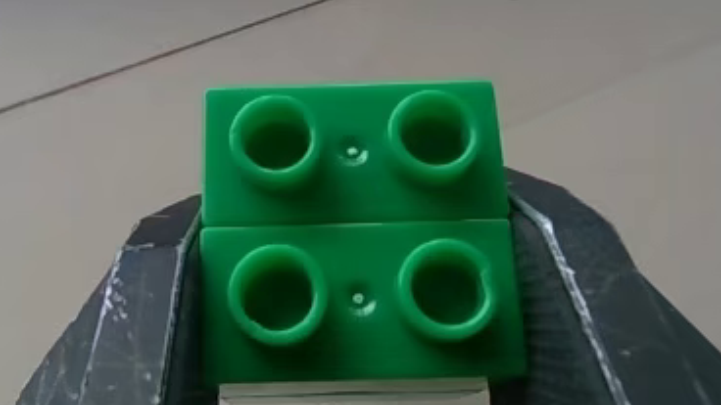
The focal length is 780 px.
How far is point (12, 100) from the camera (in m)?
0.15
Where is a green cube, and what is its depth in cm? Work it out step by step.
Pixel: (308, 155)
Edges: (205, 157), (500, 149)
Size in pixels = sqrt((500 - 205)**2 + (157 - 149)**2) = 295 px
Physical size ~ 3.3 cm
Distance = focal length * physical size / size in pixels = 780 * 3.3 / 295 = 8.7 cm
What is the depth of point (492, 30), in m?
0.17
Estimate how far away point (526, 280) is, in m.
0.08
